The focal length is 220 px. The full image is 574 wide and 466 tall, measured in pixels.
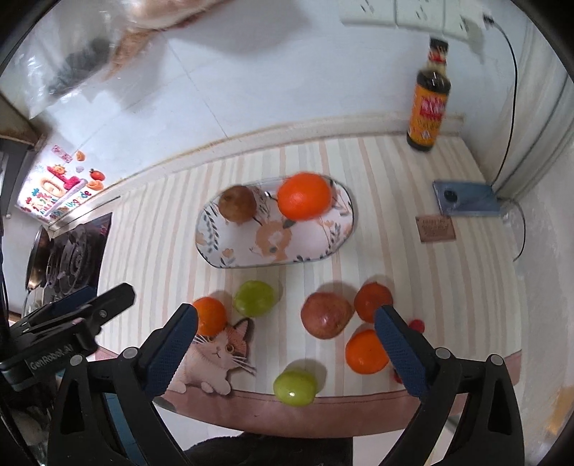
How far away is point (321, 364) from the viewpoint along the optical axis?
287mm

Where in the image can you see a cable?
(514, 89)

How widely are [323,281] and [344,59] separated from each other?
36.8cm

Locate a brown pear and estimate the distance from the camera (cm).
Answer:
[237,207], 34.3 cm

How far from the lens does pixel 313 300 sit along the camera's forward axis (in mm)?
278

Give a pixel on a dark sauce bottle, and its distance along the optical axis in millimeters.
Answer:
(428, 107), 265 millimeters

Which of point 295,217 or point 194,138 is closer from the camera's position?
point 295,217

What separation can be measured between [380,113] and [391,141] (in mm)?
63

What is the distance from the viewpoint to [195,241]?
1.233ft

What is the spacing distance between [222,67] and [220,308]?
1.302 feet

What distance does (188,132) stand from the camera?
1.336ft

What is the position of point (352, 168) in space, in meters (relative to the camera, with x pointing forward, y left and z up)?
(0.389, -0.126, 0.142)

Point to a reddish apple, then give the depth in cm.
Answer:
(325,314), 26.4 cm

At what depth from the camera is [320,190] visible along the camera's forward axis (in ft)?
1.021

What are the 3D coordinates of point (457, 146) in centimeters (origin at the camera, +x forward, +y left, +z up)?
(35.2, -38.8, 22.0)

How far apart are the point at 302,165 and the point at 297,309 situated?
27.1cm

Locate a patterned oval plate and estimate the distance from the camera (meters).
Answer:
(233, 251), 0.375 meters

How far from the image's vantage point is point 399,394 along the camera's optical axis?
0.239 meters

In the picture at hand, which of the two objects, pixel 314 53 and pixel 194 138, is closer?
pixel 314 53

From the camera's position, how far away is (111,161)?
43.3 centimetres

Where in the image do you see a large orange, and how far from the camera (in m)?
(304, 196), 0.306 m

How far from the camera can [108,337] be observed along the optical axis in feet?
1.280

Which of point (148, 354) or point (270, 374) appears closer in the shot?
point (148, 354)
